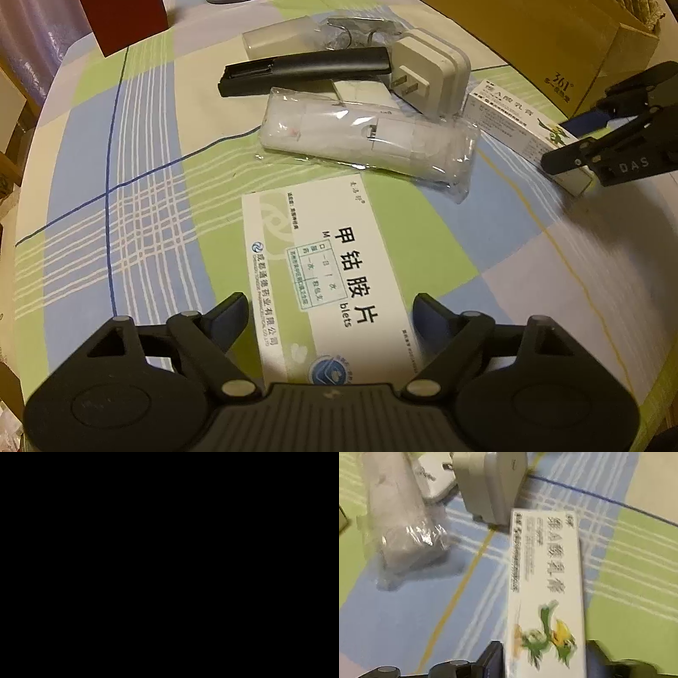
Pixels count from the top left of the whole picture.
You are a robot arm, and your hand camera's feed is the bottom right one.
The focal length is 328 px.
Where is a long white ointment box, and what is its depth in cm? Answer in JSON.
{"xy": [546, 599], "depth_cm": 14.6}
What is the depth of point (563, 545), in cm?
17.3
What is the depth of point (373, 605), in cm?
18.3
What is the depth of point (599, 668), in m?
0.11
